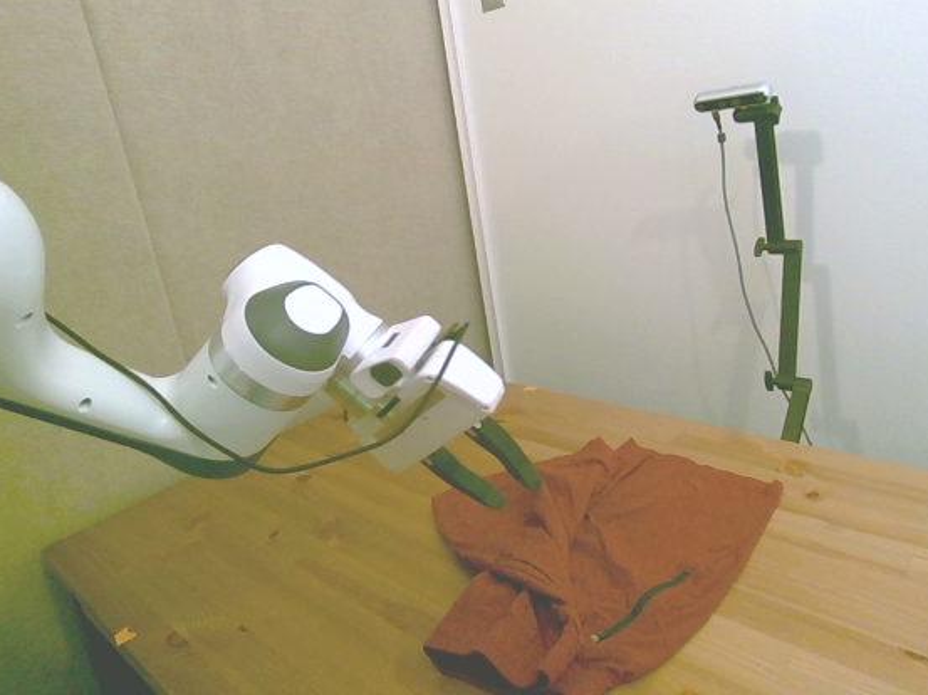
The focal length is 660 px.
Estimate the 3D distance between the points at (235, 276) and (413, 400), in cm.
20.1
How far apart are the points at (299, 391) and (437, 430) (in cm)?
16.0
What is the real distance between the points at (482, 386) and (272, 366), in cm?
18.5
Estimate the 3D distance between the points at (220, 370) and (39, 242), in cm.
15.9
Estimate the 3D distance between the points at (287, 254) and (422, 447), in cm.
23.7
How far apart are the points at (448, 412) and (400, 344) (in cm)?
8.3
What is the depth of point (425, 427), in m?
0.656
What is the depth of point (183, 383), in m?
0.550
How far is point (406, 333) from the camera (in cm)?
61.6
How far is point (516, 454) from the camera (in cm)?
66.6
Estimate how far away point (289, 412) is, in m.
0.552
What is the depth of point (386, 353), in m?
0.603
